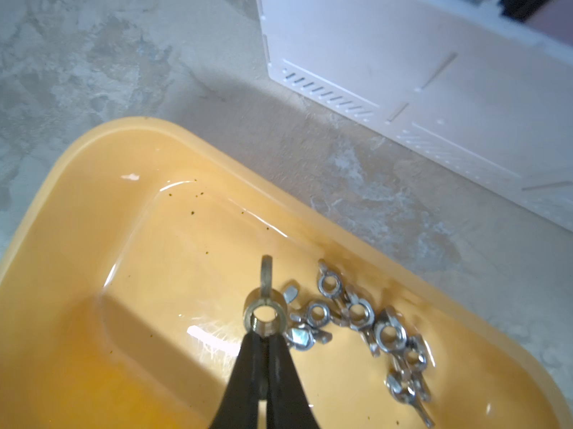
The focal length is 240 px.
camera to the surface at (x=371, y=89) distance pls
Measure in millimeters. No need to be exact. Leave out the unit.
131
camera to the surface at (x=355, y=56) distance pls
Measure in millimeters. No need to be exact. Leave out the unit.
115
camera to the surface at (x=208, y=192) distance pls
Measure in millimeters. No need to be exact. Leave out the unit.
165
